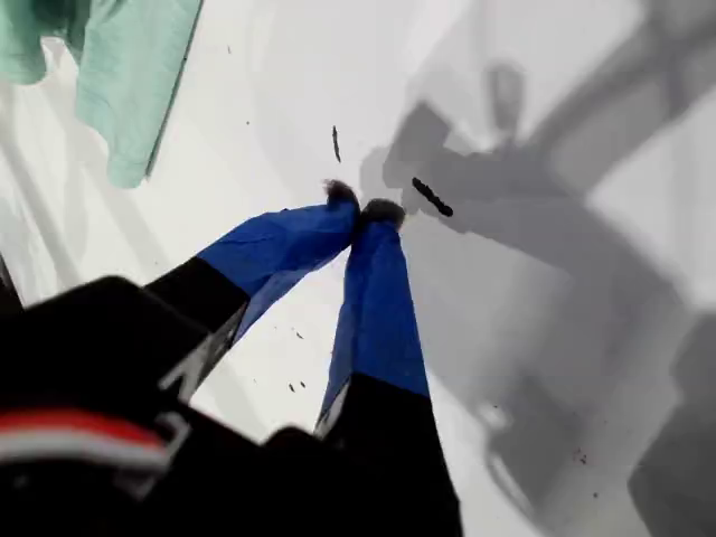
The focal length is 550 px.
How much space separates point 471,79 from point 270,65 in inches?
3.00

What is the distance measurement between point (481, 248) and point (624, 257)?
0.113ft

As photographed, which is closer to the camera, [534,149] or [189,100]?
[534,149]

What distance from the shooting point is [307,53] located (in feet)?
0.53

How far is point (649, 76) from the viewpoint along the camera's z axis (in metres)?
0.10

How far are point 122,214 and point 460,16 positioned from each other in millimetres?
252

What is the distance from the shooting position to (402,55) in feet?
0.45

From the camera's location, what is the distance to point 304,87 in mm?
167

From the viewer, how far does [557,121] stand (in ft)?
0.38

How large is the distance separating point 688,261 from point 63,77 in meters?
0.34

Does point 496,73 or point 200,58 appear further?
point 200,58

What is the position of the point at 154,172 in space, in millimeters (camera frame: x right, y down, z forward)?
(-96, -46, 264)

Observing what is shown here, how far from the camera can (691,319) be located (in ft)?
0.36

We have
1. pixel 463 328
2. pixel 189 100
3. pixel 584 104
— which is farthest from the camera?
pixel 189 100

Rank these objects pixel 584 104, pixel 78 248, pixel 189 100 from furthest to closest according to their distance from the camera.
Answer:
pixel 78 248, pixel 189 100, pixel 584 104

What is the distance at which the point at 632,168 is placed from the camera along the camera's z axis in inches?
4.24

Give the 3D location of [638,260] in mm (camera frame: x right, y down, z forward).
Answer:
(58, -2, 113)

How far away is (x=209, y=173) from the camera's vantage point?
0.741 ft

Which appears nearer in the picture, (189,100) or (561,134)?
(561,134)

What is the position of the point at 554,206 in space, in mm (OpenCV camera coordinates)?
(44, -14, 122)

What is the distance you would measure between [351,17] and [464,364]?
99 mm

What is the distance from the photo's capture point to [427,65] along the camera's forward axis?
0.437 feet

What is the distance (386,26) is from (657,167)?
0.238ft
